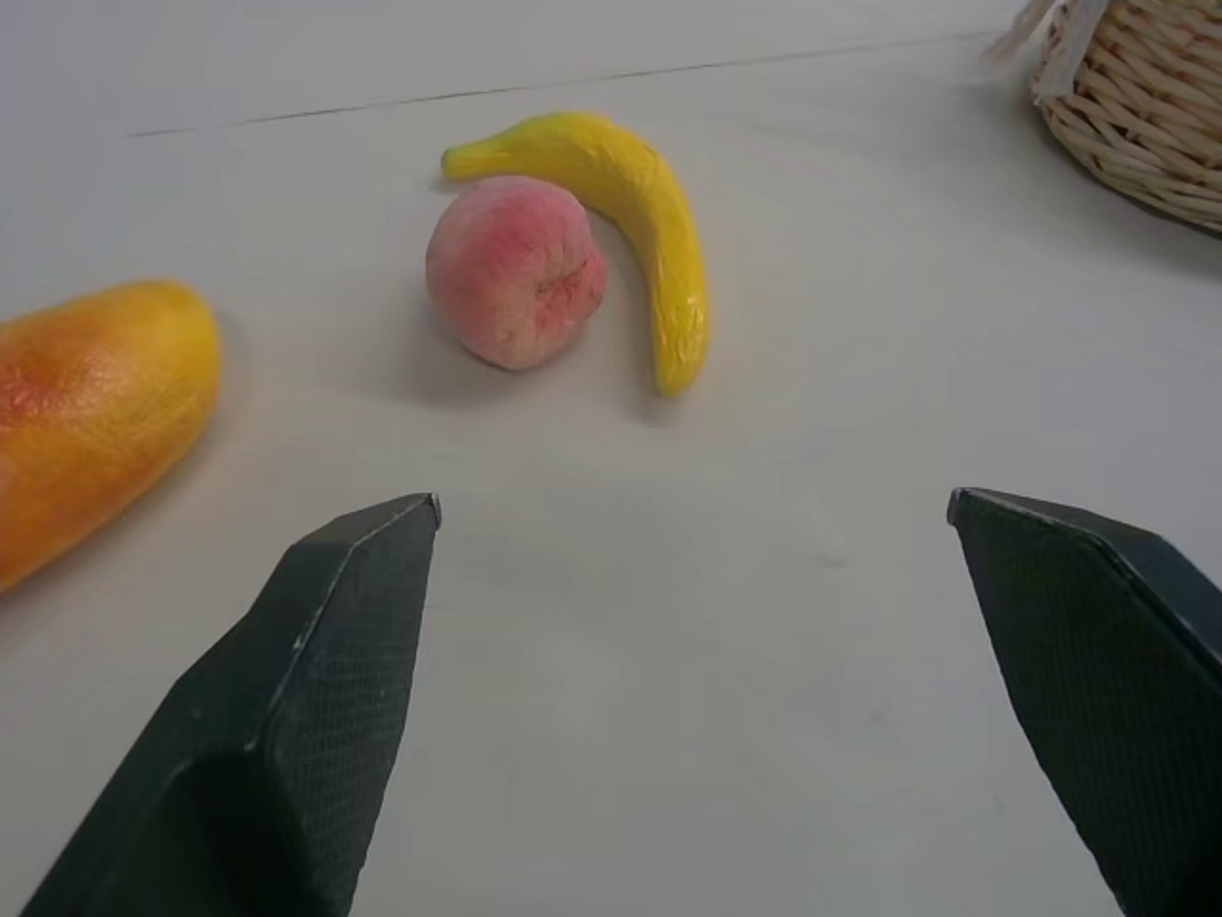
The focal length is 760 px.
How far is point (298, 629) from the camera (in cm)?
6.4
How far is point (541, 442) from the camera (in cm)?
22.2
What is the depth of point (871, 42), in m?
0.410
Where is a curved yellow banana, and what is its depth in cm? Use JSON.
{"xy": [575, 151], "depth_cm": 28.5}
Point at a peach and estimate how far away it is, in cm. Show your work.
Location: (516, 268)
Edges: (452, 204), (579, 331)
Size in pixels = sqrt((579 - 452)**2 + (331 - 204)**2) = 180 px
Physical size ~ 5.3 cm
Depth = focal length * physical size / size in pixels = 760 * 5.3 / 180 = 22.4 cm
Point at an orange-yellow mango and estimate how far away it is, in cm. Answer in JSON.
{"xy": [111, 371], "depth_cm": 18.7}
